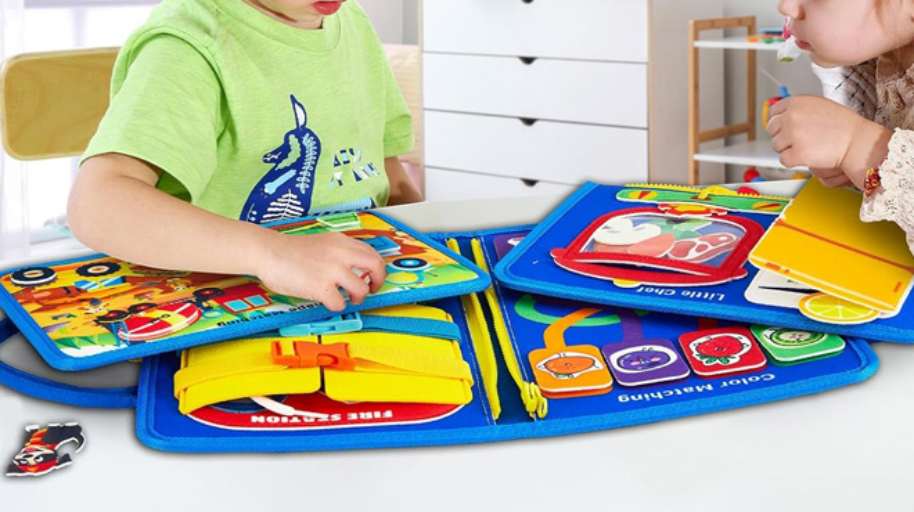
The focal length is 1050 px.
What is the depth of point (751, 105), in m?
2.436
